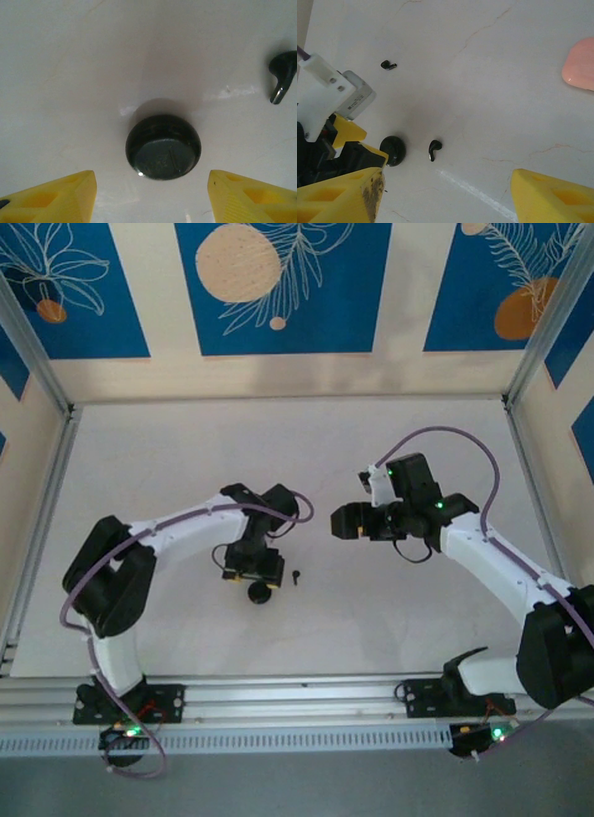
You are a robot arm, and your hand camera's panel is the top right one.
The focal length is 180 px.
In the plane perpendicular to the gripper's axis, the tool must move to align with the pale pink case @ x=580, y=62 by 0.12 meters to the right and 0.04 meters up.
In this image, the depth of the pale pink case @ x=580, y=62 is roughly 0.16 meters.
